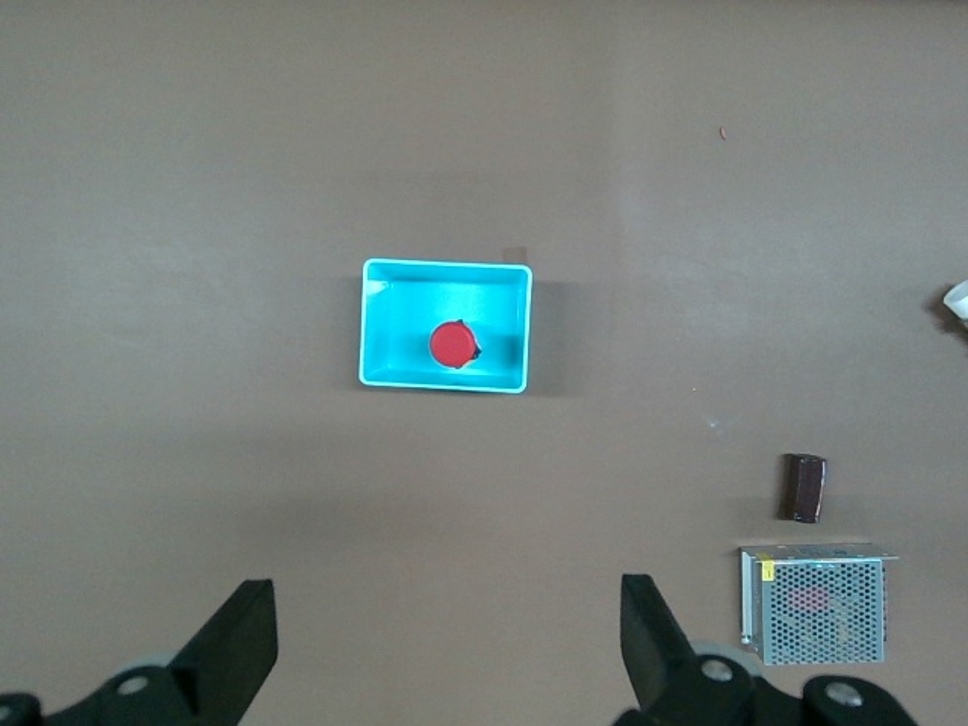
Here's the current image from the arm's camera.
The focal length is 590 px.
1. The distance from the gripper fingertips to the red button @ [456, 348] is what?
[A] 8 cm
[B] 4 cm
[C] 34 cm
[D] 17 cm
C
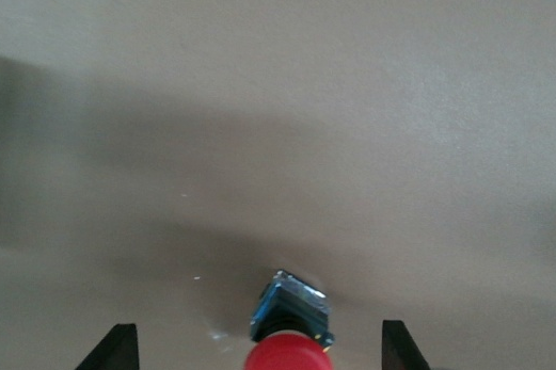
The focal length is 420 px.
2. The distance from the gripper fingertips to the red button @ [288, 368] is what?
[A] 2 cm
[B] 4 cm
B
